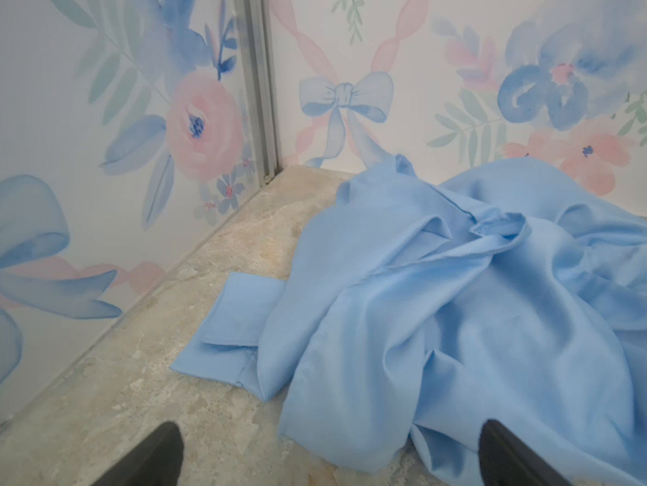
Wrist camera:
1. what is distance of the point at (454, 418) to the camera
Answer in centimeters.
14.5 centimeters
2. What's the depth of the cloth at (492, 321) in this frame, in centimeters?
18.0 centimeters
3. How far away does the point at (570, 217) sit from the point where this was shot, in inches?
9.1 inches
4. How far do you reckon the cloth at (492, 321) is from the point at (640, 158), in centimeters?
38.1 centimeters
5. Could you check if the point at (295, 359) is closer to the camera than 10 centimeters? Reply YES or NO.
NO
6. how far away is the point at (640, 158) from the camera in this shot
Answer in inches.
14.8 inches
